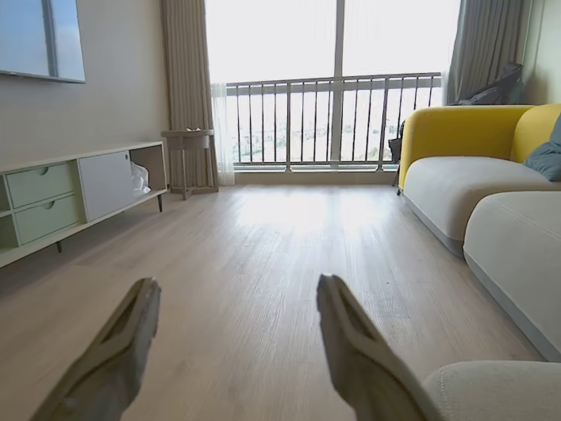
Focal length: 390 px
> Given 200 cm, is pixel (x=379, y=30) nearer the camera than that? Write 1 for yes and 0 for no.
0
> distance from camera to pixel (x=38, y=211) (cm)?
Approximately 151.5 cm
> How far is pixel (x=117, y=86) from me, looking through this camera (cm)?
Approximately 265.5 cm
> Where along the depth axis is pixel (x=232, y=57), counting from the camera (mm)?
Approximately 3649 mm
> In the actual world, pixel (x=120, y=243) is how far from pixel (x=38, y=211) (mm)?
Approximately 558 mm
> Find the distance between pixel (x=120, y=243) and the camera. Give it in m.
Approximately 2.028 m
